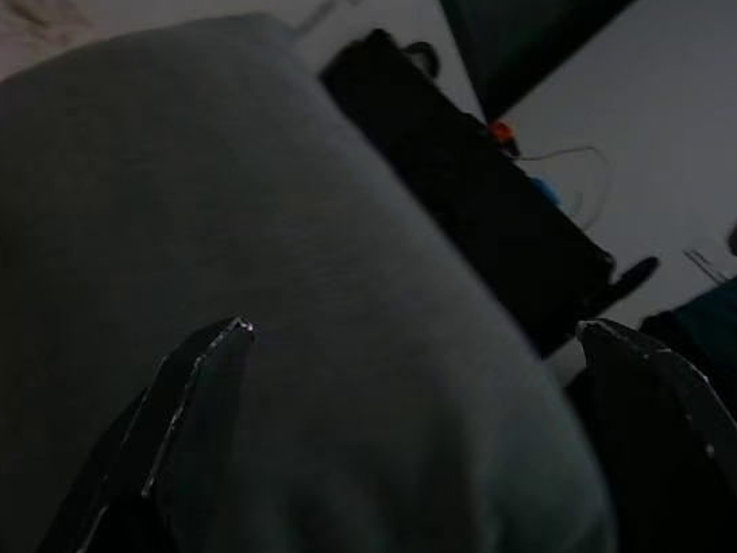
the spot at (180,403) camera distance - 7.7 cm
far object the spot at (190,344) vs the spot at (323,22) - the spot at (323,22)
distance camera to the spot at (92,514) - 6.4 cm
